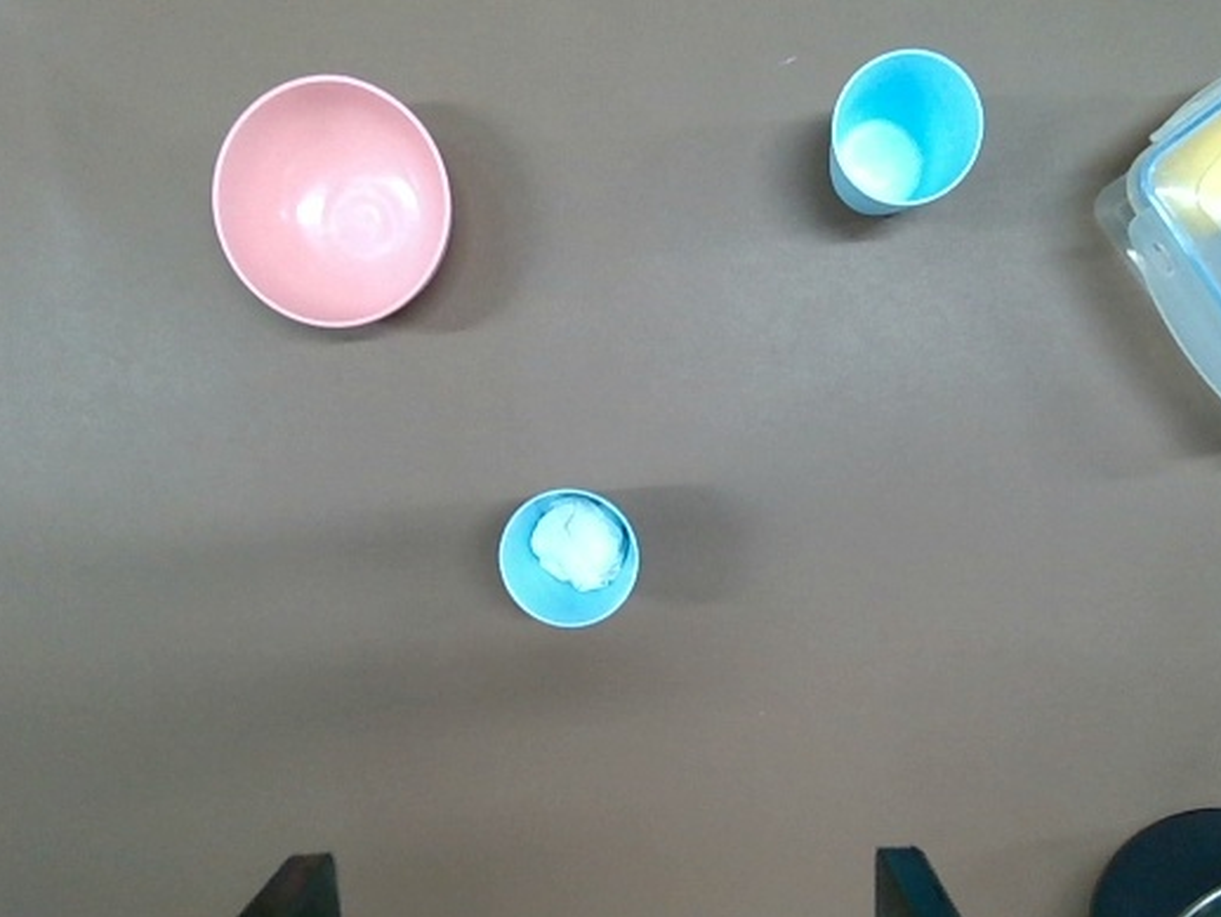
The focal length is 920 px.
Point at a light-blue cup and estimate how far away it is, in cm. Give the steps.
Position in the image: (908, 114)
Edge pixels: (906, 50), (906, 208)
Size in the image = 208 − 50 = 158 px
Actual size ≈ 9.1 cm
Distance from the camera = focal length × actual size ÷ size in the image = 920 × 9.1 ÷ 158 = 53.0 cm
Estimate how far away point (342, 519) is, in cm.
58.4
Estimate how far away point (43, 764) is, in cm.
61.6
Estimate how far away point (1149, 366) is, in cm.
55.1
